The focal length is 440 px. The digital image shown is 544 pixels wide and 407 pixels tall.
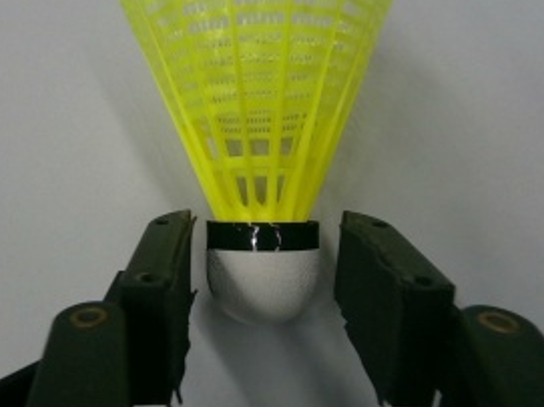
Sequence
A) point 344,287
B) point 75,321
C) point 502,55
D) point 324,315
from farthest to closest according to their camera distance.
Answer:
1. point 502,55
2. point 324,315
3. point 344,287
4. point 75,321

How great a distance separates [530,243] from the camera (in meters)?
0.118

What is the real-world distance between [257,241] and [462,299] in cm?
6.2

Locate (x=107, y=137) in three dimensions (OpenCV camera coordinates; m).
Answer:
(-0.050, -0.020, 0.127)

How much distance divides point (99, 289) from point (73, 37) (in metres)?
0.083

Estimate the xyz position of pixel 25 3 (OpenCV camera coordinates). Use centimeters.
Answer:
(-8.4, -6.9, 14.1)

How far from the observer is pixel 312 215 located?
0.120 metres

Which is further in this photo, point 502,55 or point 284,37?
point 502,55

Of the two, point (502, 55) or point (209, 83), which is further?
point (502, 55)

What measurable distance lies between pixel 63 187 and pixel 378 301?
0.311 feet

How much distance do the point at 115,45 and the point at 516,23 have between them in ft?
0.397

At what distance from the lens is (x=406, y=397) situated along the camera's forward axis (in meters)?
0.070

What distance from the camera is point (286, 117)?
2.96 inches

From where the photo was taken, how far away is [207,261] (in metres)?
0.086

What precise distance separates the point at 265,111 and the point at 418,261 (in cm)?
3.5

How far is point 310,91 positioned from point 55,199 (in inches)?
3.38

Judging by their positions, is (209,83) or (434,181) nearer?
(209,83)

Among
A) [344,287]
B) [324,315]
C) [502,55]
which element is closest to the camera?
[344,287]

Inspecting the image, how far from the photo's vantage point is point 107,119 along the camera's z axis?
0.128 m

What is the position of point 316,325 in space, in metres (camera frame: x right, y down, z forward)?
(0.011, 0.031, 0.112)

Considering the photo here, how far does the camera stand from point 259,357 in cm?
11.0

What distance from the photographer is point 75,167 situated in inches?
4.89

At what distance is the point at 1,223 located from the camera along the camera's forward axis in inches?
4.70
